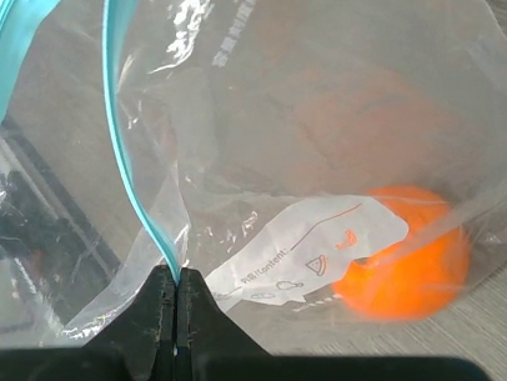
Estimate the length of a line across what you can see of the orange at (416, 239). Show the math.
Physical size ≈ 8.0 cm
Edges: (384, 318), (435, 194)
Size in pixels = √((435 - 384)² + (318 - 194)²) = 134 px
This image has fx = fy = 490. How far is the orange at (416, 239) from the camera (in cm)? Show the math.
Depth = focal length · physical size / size in pixels = 490 · 8.0 / 134 = 29.3 cm
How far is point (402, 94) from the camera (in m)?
0.30
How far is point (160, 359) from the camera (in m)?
0.08
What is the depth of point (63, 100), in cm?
58.4
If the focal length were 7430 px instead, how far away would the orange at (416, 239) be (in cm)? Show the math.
Depth = focal length · physical size / size in pixels = 7430 · 8.0 / 134 = 443.6 cm
